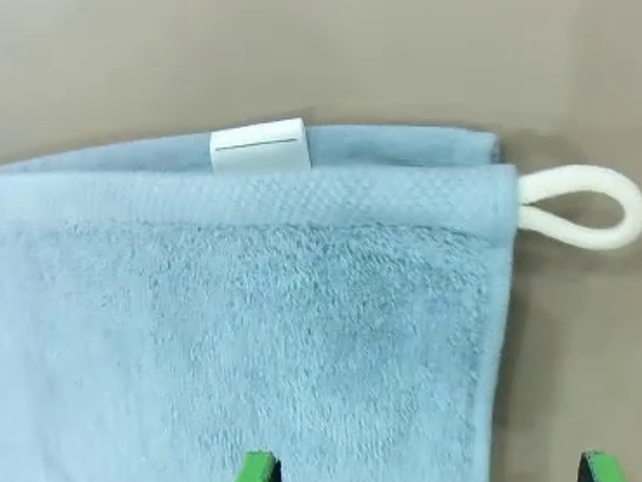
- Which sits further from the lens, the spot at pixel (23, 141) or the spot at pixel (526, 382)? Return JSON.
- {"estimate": "spot at pixel (23, 141)"}
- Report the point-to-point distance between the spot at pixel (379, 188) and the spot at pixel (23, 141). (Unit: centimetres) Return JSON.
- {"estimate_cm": 14.5}
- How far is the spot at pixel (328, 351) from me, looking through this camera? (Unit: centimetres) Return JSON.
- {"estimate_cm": 18.5}
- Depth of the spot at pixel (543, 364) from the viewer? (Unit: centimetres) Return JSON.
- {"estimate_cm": 16.3}
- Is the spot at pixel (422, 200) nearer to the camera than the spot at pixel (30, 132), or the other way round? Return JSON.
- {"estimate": "spot at pixel (422, 200)"}
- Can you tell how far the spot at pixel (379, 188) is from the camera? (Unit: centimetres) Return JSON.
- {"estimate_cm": 16.5}
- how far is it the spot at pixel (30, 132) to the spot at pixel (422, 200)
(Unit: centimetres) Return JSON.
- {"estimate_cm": 15.4}
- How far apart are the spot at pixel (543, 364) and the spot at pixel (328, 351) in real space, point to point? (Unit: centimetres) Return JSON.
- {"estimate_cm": 6.3}
